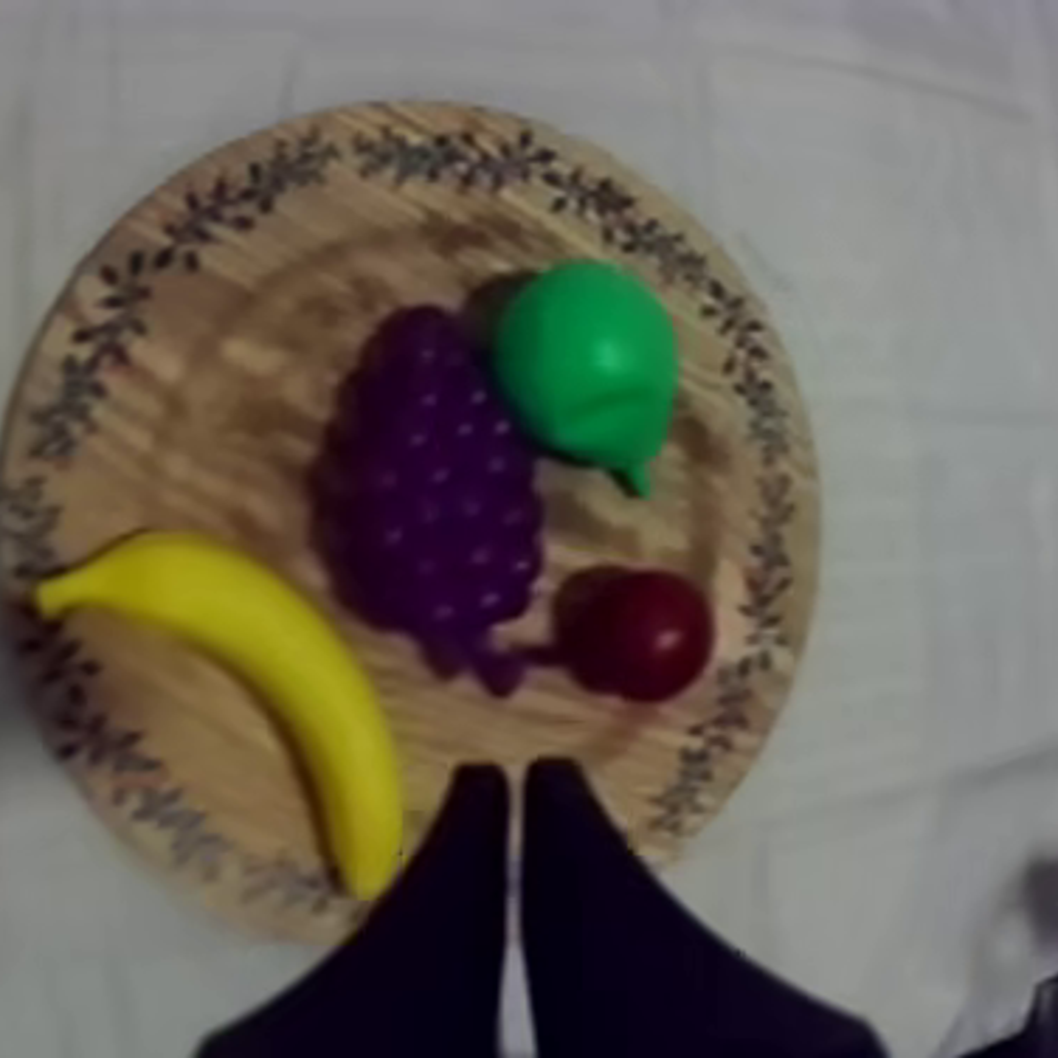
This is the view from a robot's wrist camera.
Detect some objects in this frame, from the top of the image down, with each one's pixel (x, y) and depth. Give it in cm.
green toy fruit: [583, 355], 36.9 cm
purple grape bunch: [429, 507], 36.1 cm
yellow banana: [220, 600], 35.0 cm
red toy cherry: [620, 631], 39.6 cm

